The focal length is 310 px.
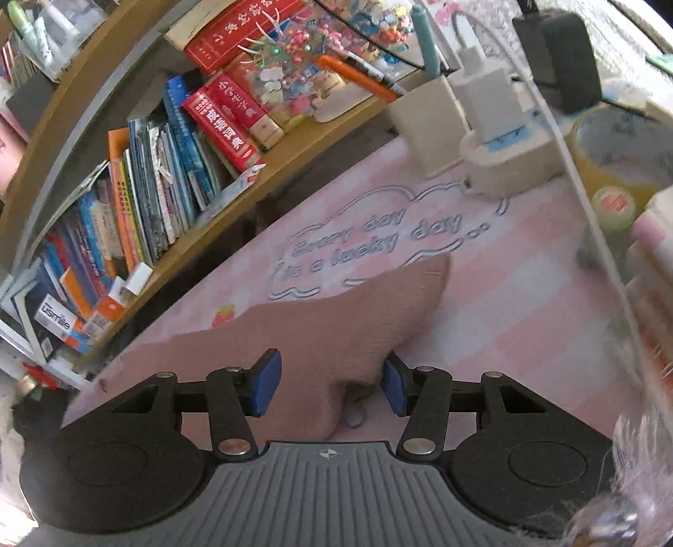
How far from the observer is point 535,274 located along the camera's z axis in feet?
0.448

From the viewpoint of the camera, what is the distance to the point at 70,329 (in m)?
0.482

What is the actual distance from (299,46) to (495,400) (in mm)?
355

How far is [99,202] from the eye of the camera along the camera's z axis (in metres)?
0.396

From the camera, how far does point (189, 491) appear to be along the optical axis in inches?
1.60

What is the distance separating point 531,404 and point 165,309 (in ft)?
2.179

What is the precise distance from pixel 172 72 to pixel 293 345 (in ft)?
1.507

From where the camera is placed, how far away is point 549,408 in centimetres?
6.1

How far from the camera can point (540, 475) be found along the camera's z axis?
0.129ft

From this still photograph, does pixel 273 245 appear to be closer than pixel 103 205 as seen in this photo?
Yes

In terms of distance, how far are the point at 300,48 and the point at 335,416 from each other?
0.344 metres

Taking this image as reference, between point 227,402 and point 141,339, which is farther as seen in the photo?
point 141,339

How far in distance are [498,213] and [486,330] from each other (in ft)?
0.267

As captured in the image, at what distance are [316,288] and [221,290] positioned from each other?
150 mm

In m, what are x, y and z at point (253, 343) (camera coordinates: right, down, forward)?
(-0.048, 0.041, 0.202)

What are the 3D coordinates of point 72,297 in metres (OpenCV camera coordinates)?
(-0.498, 0.032, 0.472)

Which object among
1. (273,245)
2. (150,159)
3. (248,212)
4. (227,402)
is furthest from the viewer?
(248,212)

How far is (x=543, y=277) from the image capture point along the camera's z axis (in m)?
0.133

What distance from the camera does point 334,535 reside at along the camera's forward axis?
3.5 centimetres

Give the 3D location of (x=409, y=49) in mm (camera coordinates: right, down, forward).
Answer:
(100, -278, 292)

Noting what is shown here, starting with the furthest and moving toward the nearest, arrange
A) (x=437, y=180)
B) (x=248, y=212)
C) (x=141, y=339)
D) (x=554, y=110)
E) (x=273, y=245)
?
(x=248, y=212)
(x=141, y=339)
(x=273, y=245)
(x=437, y=180)
(x=554, y=110)

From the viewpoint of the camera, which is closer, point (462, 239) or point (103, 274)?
point (462, 239)

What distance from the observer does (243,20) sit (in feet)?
0.923
